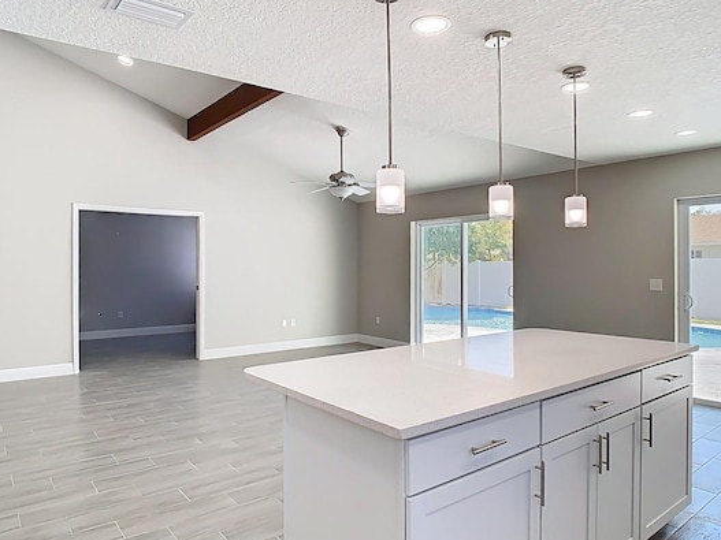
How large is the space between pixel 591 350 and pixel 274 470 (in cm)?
210

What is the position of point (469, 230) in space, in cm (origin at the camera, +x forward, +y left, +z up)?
(720, -158, 57)

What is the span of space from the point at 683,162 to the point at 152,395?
19.2 ft

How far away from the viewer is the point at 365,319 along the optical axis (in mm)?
8658

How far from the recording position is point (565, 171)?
590cm

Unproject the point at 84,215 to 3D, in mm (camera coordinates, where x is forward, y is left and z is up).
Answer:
(8910, 5016, 990)

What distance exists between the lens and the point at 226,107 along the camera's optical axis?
5.80 m

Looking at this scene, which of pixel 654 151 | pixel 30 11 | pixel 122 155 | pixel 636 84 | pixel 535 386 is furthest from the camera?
pixel 122 155

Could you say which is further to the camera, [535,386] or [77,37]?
[77,37]

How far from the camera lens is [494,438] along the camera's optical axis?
1591mm

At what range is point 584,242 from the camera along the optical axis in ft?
18.7

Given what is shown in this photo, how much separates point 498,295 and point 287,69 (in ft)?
15.9

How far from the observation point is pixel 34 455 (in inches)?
136

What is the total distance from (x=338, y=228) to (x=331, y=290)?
3.47 ft

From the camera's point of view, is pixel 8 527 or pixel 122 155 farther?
pixel 122 155

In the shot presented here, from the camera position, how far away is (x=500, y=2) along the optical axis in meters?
2.14

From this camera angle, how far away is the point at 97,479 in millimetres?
3088

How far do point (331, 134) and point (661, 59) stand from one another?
3736mm

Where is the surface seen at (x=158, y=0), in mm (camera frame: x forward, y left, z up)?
(2058, 842, 1119)

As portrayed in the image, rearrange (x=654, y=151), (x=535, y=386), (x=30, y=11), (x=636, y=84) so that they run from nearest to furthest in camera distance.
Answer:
(x=535, y=386)
(x=30, y=11)
(x=636, y=84)
(x=654, y=151)

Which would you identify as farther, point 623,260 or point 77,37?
point 623,260

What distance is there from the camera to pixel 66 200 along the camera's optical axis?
19.6 ft

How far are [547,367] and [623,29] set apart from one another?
1.65 metres
